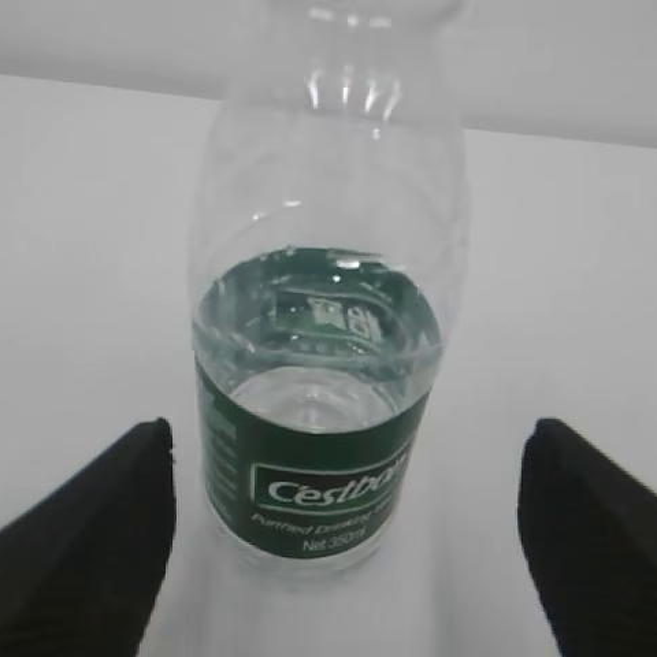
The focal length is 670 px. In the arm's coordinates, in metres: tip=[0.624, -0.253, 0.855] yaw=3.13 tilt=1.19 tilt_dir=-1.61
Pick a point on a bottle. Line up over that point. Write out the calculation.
Bottle: pixel (327, 242)
Going straight down, the gripper lands at: (313, 626)
Offset right in the image ≈ 0.005 m
Offset up in the image ≈ 0.174 m
Image right, in the arm's axes = (cos(yaw), sin(yaw)) = (cos(3.13), sin(3.13)) = (-1.000, 0.012)
Image up, in the arm's axes = (-sin(yaw), cos(yaw)) = (-0.012, -1.000)
Move = offset right × image right + offset up × image up = 0.005 × (-1.000, 0.012) + 0.174 × (-0.012, -1.000) = (-0.007, -0.174) m
Goal = tip + move = (0.624, -0.253) + (-0.007, -0.174) = (0.617, -0.427) m
Distance to move = √((-0.007)² + (-0.174)²) = 0.174 m
Lined up before moving (within 0.02 m)? 0.174 ≥ 0.02, so no
